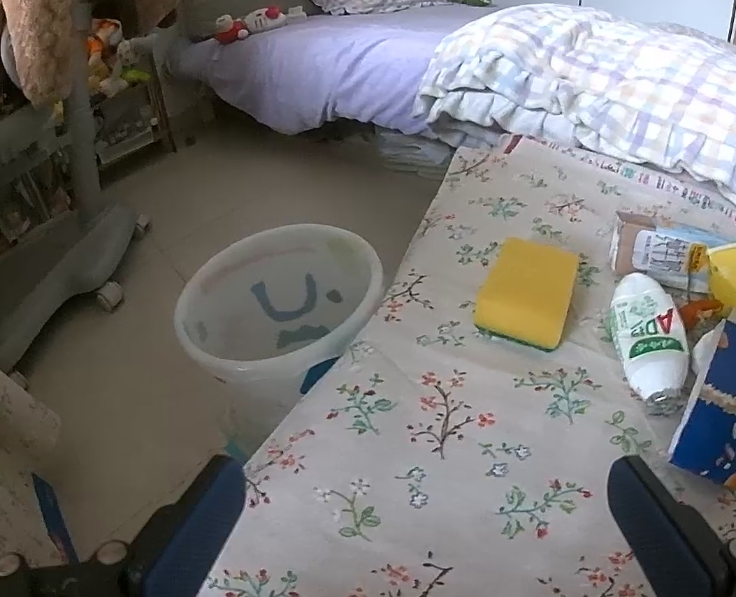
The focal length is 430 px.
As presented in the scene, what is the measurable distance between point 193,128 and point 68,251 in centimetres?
99.2

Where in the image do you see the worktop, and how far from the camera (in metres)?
[443, 495], 0.206 metres

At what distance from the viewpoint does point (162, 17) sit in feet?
2.55

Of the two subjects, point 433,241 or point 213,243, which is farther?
point 213,243

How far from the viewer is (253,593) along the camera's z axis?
0.17m

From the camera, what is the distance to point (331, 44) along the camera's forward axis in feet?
2.92

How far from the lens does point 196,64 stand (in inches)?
50.75

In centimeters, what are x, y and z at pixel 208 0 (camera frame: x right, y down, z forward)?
(-62.9, -111.4, 123.7)

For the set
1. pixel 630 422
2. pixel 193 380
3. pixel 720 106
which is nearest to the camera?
pixel 630 422

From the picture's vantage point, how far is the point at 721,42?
93.9cm

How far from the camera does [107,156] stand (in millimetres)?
1353

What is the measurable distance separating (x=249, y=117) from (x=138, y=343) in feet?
4.16

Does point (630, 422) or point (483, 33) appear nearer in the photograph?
point (630, 422)

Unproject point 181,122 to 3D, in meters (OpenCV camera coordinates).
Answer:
(-0.788, -0.736, 1.564)

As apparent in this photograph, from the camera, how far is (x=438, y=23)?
0.93 meters

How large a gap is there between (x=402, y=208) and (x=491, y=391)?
803mm

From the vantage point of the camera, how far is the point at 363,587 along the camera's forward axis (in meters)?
0.17

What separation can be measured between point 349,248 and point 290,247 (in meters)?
0.07
